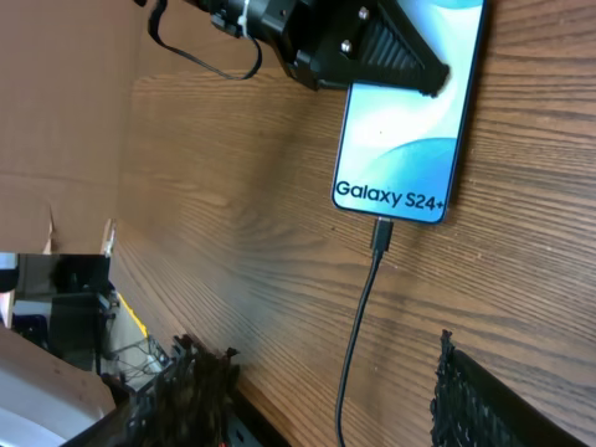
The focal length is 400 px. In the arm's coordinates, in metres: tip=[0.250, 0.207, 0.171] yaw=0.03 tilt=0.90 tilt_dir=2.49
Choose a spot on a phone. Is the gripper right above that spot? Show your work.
Phone: at (402, 124)
Where the gripper would land: (564, 304)
Gap right in the picture ≈ -0.078 m
Gap up in the picture ≈ 0.110 m
Picture right, in the arm's axes = (cos(yaw), sin(yaw)) = (cos(0.03), sin(0.03)) = (1.000, 0.030)
Picture up, in the arm's axes = (-sin(yaw), cos(yaw)) = (-0.030, 1.000)
Move = gap right · picture right + gap up · picture up = -0.078 · (1.000, 0.030) + 0.110 · (-0.030, 1.000) = (-0.081, 0.108) m
Target = tip + move = (0.250, 0.207) + (-0.081, 0.108) = (0.169, 0.315) m
Distance to move = √((-0.081)² + 0.108²) = 0.135 m
Lined up (within 0.02 m)? 0.135 ≥ 0.02, so no
